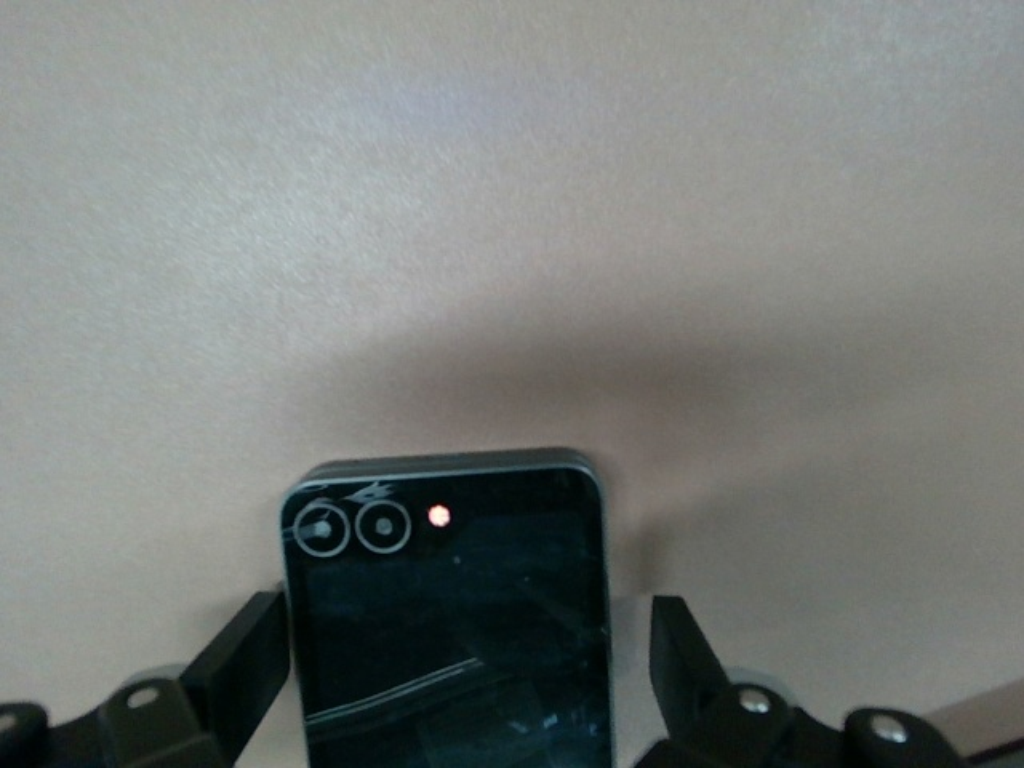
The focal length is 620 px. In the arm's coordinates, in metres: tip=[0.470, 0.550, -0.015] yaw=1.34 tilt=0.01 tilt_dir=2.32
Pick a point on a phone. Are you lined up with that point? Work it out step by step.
Phone: at (450, 576)
Going straight down, the gripper lands at: (475, 611)
Error right in the picture ≈ -0.004 m
Error up in the picture ≈ 0.018 m
Picture right, in the arm's axes = (cos(yaw), sin(yaw)) = (cos(1.34), sin(1.34)) = (0.229, 0.973)
Picture up, in the arm's axes = (-sin(yaw), cos(yaw)) = (-0.973, 0.229)
Move = error right · picture right + error up · picture up = -0.004 · (0.229, 0.973) + 0.018 · (-0.973, 0.229) = (-0.018, 0.000) m
New position = tip + move = (0.470, 0.550) + (-0.018, 0.000) = (0.452, 0.550) m
Length of the move = √((-0.018)² + 0.000²) = 0.018 m
Lined up (within 0.02 m)? 0.018 < 0.02, so yes
